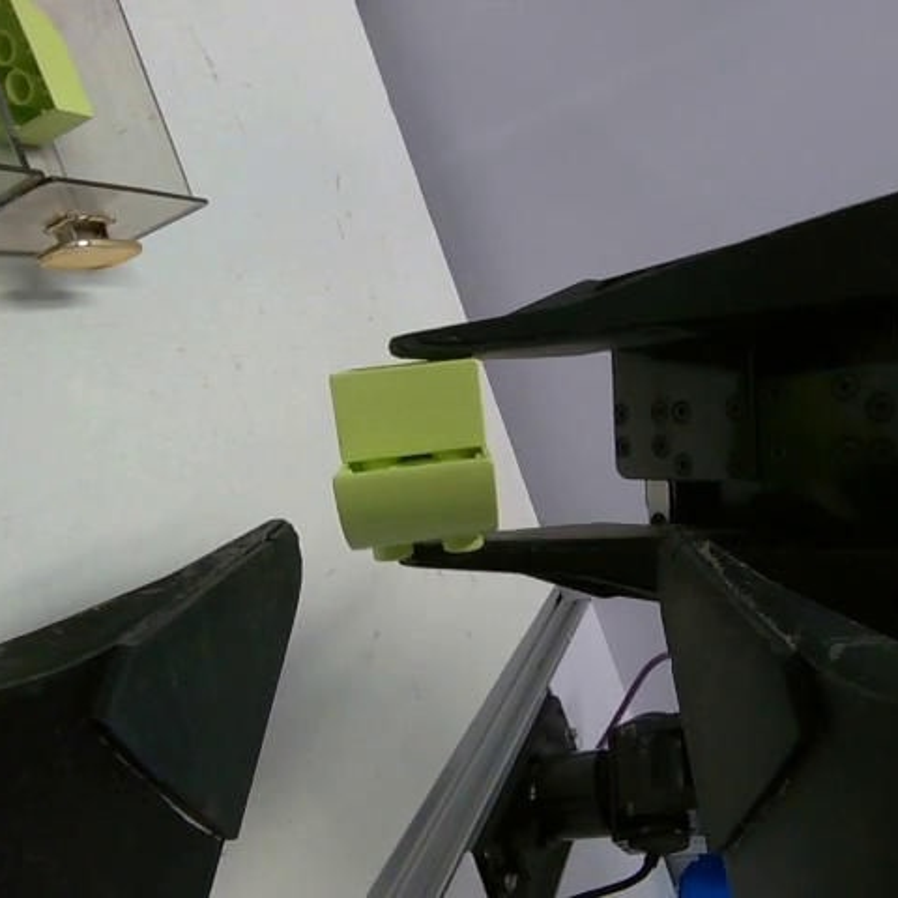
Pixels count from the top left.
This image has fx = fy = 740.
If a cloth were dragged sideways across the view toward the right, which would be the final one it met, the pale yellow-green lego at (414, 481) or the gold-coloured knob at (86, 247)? The pale yellow-green lego.
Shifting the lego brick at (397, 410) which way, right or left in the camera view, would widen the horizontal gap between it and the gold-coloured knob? Right.
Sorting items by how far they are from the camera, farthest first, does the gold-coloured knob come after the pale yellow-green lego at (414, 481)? No.
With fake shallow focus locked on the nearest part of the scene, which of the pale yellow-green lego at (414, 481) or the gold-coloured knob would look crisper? The pale yellow-green lego.
